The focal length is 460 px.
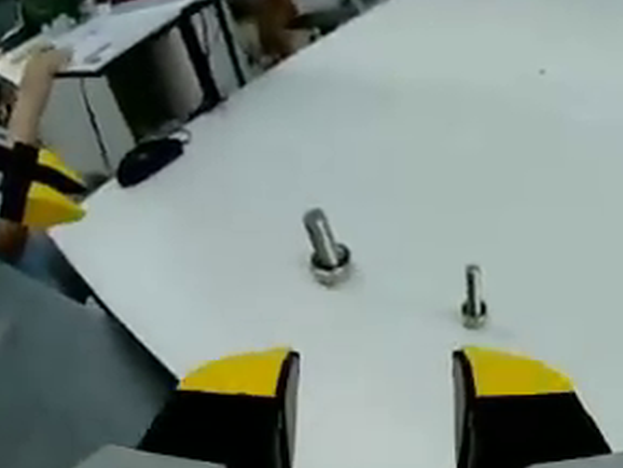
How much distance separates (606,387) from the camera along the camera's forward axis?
0.807ft

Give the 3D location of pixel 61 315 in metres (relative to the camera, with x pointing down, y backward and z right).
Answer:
(0.086, -0.381, -0.235)

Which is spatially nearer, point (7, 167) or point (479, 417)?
point (479, 417)

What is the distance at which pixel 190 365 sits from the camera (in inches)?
14.35

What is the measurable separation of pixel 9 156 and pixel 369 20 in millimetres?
844

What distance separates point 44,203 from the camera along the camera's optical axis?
0.28 meters

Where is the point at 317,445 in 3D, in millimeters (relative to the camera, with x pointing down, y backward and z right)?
(145, -287, 1)

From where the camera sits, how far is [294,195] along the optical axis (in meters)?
0.51

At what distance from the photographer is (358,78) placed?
695 mm

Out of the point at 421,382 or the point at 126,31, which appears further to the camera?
the point at 126,31

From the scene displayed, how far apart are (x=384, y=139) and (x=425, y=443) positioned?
14.74 inches

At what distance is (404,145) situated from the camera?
521 mm

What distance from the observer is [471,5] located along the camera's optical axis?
2.806ft

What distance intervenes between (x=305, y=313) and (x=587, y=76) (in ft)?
1.64

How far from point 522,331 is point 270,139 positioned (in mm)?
430

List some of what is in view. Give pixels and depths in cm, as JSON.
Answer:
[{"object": "thick stud", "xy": [326, 244], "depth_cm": 37.2}, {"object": "thin stud", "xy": [473, 294], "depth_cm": 29.6}]

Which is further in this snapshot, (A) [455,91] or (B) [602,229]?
(A) [455,91]

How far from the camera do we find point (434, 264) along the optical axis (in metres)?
0.38
